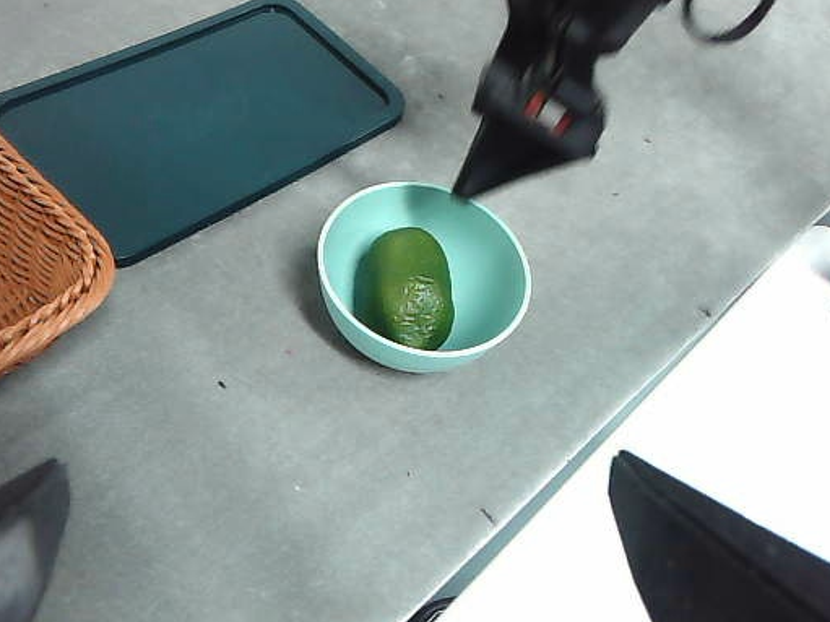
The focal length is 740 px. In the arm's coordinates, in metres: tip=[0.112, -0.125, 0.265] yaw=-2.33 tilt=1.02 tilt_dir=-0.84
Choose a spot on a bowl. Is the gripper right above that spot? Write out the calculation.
Bowl: at (501, 241)
Spot straight below the gripper: below the picture
Offset right in the picture ≈ 0.118 m
Offset up in the picture ≈ 0.242 m
Picture right, in the arm's axes = (cos(yaw), sin(yaw)) = (cos(-2.33), sin(-2.33)) = (-0.688, -0.725)
Picture up, in the arm's axes = (-sin(yaw), cos(yaw)) = (0.725, -0.688)
Move = offset right × picture right + offset up × picture up = 0.118 × (-0.688, -0.725) + 0.242 × (0.725, -0.688) = (0.094, -0.252) m
Goal = tip + move = (0.112, -0.125) + (0.094, -0.252) = (0.206, -0.377) m
Distance to move = √(0.094² + (-0.252)²) = 0.269 m
Lined up (within 0.02 m)? 0.269 ≥ 0.02, so no
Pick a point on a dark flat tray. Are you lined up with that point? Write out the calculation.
Dark flat tray: at (202, 120)
Spot straight below the gripper: below the picture
Offset right in the picture ≈ -0.072 m
Offset up in the picture ≈ 0.365 m
Picture right, in the arm's axes = (cos(yaw), sin(yaw)) = (cos(-2.33), sin(-2.33)) = (-0.688, -0.725)
Picture up, in the arm's axes = (-sin(yaw), cos(yaw)) = (0.725, -0.688)
Move = offset right × picture right + offset up × picture up = -0.072 × (-0.688, -0.725) + 0.365 × (0.725, -0.688) = (0.314, -0.199) m
Goal = tip + move = (0.112, -0.125) + (0.314, -0.199) = (0.426, -0.324) m
Distance to move = √(0.314² + (-0.199)²) = 0.372 m
Lined up (within 0.02 m)? 0.372 ≥ 0.02, so no
